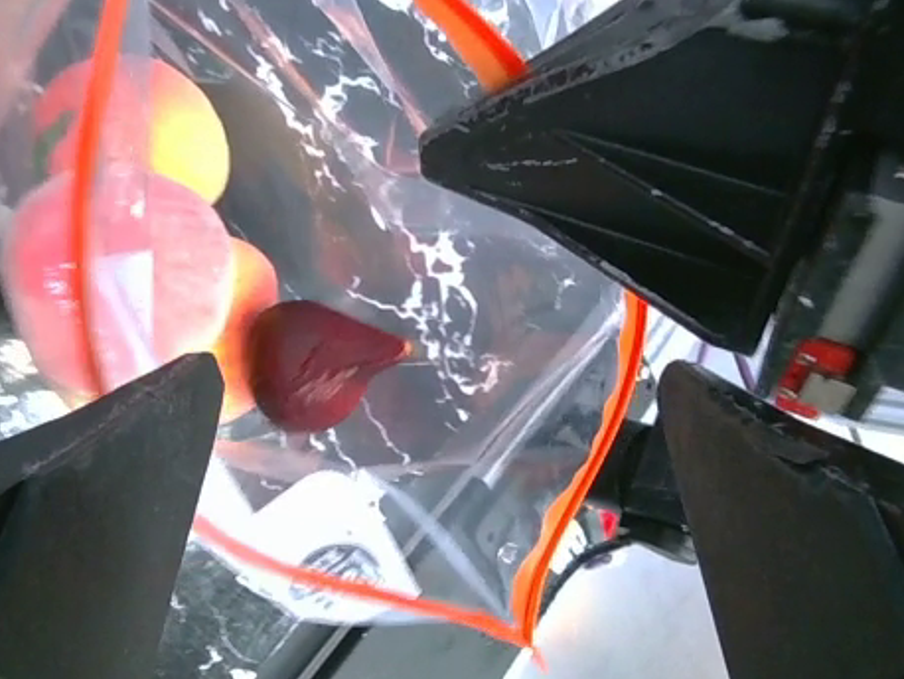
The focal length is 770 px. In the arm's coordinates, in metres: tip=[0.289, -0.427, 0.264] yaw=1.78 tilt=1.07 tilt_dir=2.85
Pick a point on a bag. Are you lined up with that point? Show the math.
Bag: pixel (212, 66)
Spot straight below the gripper: (68, 320)
Error right in the picture ≈ 0.061 m
Error up in the picture ≈ 0.123 m
Picture right, in the arm's axes = (cos(yaw), sin(yaw)) = (cos(1.78), sin(1.78)) = (-0.208, 0.978)
Picture up, in the arm's axes = (-sin(yaw), cos(yaw)) = (-0.978, -0.208)
Move = error right × picture right + error up × picture up = 0.061 × (-0.208, 0.978) + 0.123 × (-0.978, -0.208) = (-0.133, 0.034) m
Target = tip + move = (0.289, -0.427) + (-0.133, 0.034) = (0.156, -0.393) m
Distance to move = √((-0.133)² + 0.034²) = 0.137 m
Lined up (within 0.02 m)? 0.137 ≥ 0.02, so no
